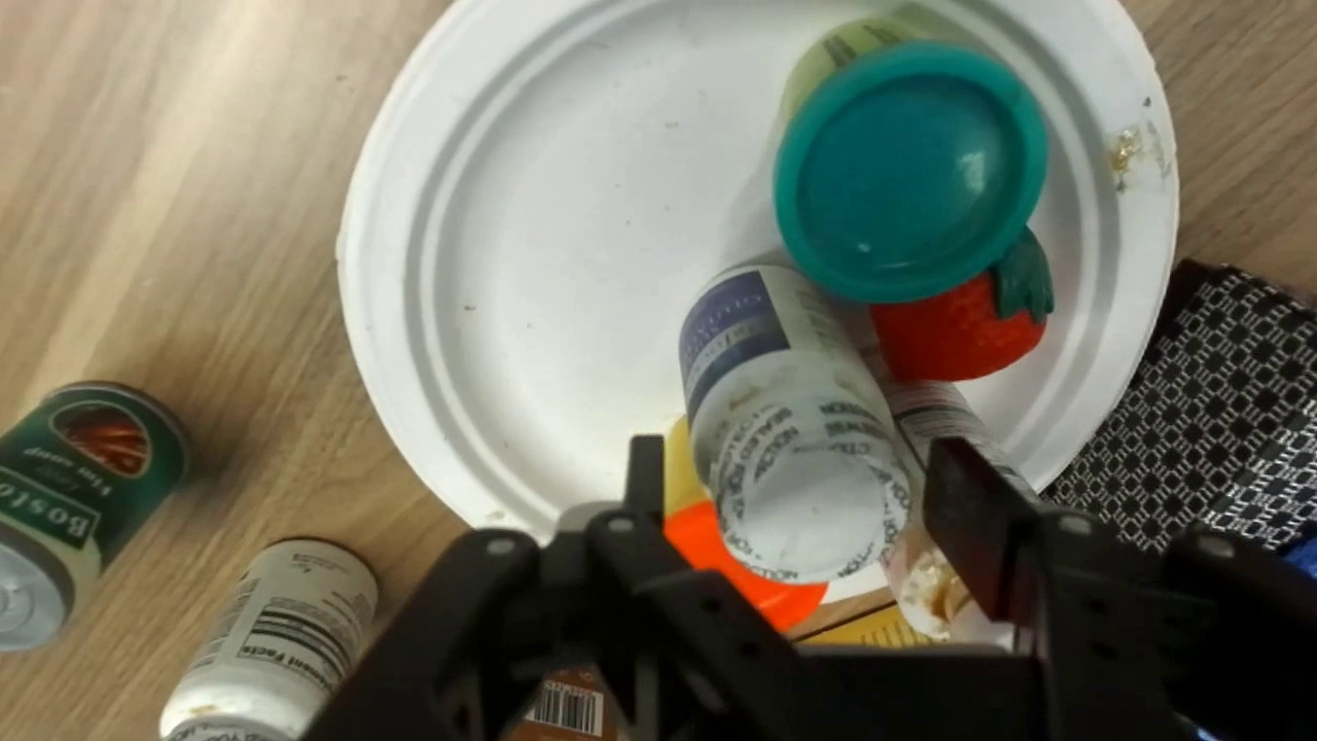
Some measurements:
width (the white plastic bottle): 43mm
camera-to-round white plate distance: 211mm
the white plastic bottle camera range: 154mm
measured distance the white plastic bottle at (776, 396) to the round white plate at (577, 258): 83mm
